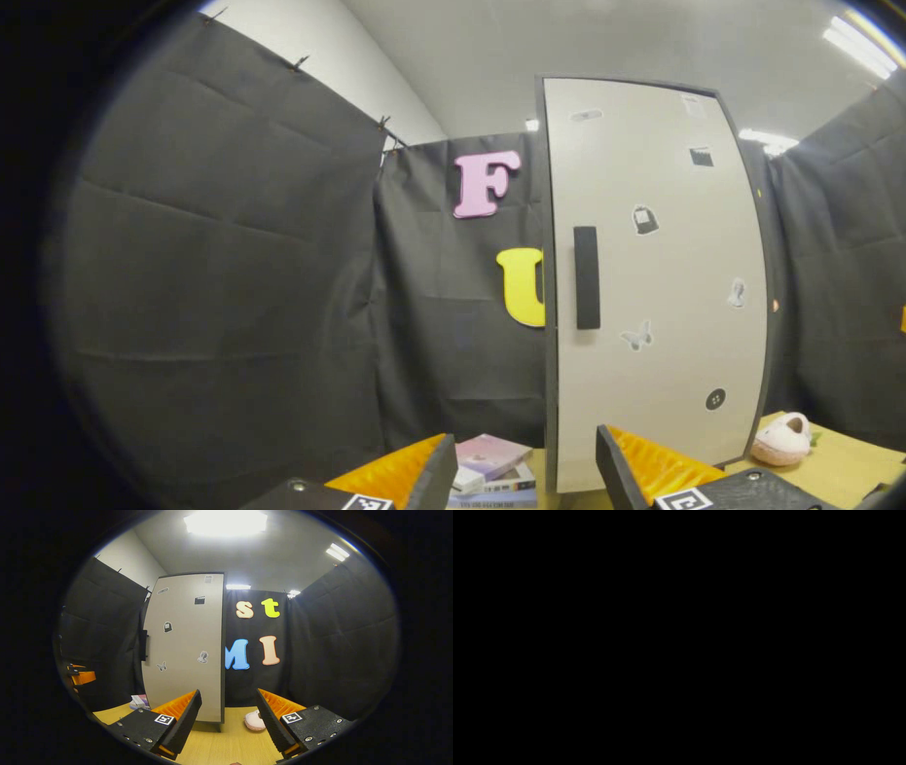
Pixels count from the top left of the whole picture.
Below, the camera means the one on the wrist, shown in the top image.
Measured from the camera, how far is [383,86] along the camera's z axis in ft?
6.847

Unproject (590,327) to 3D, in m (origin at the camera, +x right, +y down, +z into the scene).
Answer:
(0.188, 0.116, 0.390)

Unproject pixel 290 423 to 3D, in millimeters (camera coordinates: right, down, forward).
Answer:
(-524, 547, 710)

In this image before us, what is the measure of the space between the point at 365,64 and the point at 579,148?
2141 millimetres

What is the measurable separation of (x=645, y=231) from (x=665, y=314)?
149mm

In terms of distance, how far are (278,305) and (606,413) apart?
2.894 feet

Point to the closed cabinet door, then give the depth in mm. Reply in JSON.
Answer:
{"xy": [661, 286], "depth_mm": 376}

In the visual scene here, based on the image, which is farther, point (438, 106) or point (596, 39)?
point (438, 106)

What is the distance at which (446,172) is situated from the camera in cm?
138.0

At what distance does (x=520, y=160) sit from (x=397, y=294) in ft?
2.727

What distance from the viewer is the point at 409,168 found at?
4.684ft

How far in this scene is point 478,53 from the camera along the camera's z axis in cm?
205.5

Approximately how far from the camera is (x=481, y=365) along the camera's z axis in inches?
40.56

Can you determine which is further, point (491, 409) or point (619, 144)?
point (491, 409)

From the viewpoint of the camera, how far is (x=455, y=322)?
3.608 ft

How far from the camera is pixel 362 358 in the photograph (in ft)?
3.588

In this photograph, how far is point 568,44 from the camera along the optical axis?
1.770m

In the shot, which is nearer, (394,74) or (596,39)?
(596,39)
